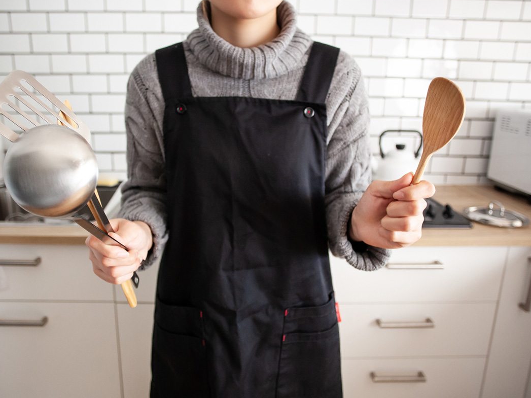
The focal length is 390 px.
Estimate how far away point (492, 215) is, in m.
1.247
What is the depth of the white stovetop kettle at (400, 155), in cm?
132.3
